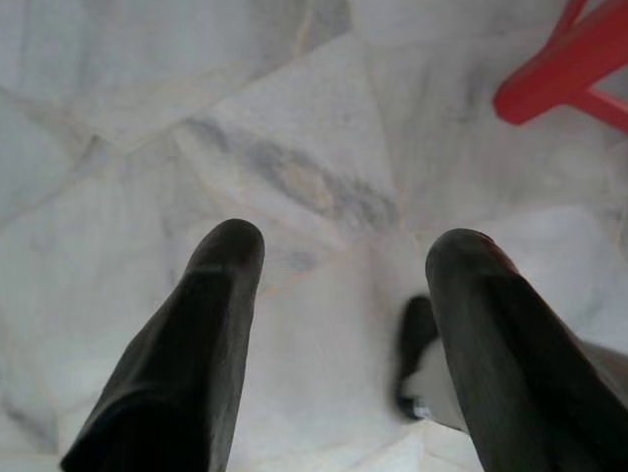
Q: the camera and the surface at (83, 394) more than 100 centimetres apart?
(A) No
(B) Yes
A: A
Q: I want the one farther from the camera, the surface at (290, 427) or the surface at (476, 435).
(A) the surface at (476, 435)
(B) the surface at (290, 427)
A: B
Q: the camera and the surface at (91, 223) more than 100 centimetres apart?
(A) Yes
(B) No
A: B
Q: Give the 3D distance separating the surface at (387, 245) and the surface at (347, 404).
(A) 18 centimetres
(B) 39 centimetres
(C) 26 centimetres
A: C
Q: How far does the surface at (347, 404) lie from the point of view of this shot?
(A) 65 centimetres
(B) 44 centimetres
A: A
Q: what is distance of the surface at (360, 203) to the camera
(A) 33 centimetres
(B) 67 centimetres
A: B
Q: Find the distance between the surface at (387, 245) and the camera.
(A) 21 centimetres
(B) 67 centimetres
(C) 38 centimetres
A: B
